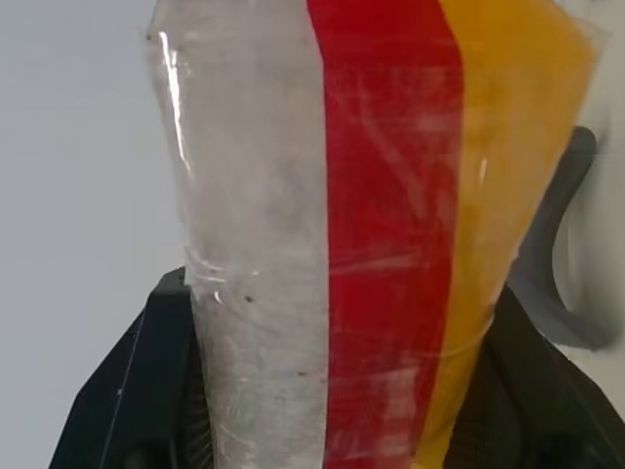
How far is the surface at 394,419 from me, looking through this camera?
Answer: 0.069 meters.
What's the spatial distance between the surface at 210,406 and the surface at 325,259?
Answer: 0.027 meters.
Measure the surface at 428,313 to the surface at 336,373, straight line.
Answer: 0.013 meters.
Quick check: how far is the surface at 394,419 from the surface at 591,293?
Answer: 0.419 meters.
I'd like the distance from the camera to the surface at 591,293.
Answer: 0.437 meters.
